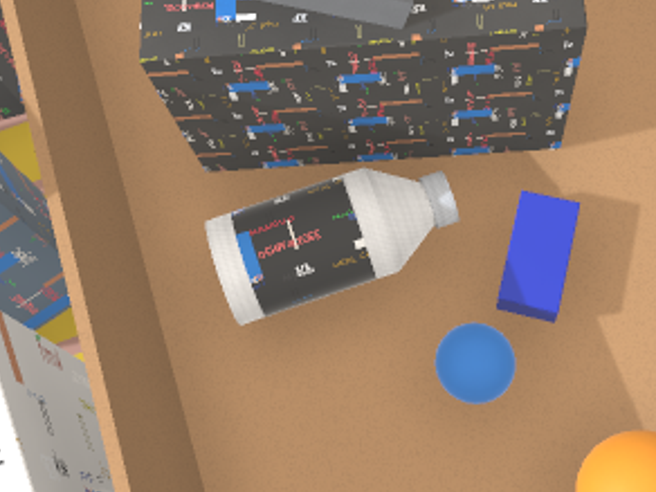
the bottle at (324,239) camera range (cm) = 61.5
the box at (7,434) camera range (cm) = 47.8
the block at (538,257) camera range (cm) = 63.4
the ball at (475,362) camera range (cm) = 60.6
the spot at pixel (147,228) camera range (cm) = 69.1
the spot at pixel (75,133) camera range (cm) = 60.2
